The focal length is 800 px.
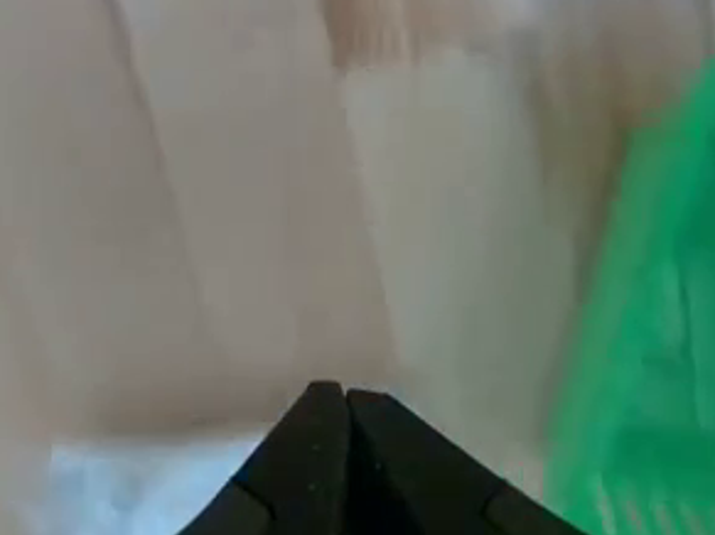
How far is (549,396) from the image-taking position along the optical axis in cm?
19.8

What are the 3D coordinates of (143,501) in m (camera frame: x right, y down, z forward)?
(-0.050, 0.055, 0.181)

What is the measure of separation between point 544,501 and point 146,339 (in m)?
0.108

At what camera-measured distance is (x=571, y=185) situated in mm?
184

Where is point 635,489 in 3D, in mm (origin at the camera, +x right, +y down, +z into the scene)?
(67, 55, 202)

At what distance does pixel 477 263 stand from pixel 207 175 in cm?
6.6

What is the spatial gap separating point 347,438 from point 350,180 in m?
0.105

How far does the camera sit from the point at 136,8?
0.563ft

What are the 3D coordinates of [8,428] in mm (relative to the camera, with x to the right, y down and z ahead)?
(-92, 42, 199)

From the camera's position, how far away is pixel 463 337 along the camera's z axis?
19.4cm

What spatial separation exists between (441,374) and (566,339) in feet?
0.099

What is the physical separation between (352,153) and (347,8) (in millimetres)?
31

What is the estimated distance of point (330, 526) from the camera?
0.216ft

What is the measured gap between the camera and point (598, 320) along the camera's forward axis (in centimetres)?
19.3

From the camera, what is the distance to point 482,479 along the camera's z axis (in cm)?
7.7

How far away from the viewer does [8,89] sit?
0.576 feet

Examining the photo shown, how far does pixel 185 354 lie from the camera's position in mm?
194

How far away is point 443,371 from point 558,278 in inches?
1.37
